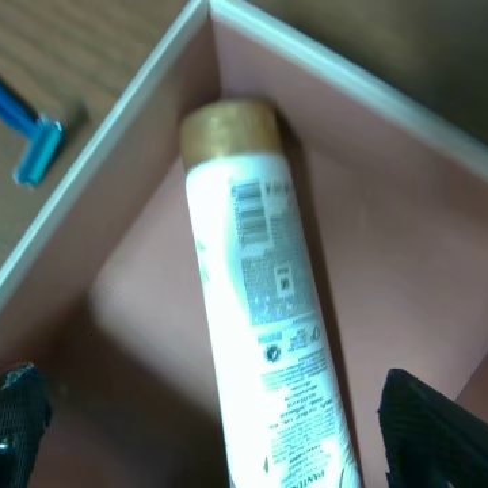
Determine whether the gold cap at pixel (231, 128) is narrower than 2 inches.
Yes
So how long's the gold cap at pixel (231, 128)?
1.7 inches
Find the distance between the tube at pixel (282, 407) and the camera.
7.4 inches
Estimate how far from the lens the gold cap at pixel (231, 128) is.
7.7 inches
